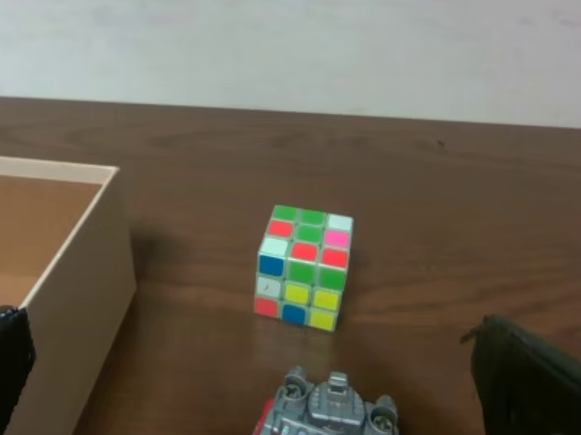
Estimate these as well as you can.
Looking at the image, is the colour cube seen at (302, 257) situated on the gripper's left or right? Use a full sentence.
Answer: Relative to the gripper, the colour cube seen at (302, 257) is on the right.
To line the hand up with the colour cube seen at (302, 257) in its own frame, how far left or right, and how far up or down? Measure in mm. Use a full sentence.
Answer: Aligning the claw with the colour cube seen at (302, 257) in the gripper's frame takes 33 millimeters right and 91 millimeters down.
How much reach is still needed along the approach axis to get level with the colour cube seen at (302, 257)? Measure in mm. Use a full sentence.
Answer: The gripper's remaining advance to be level with the colour cube seen at (302, 257) is 166 millimeters.
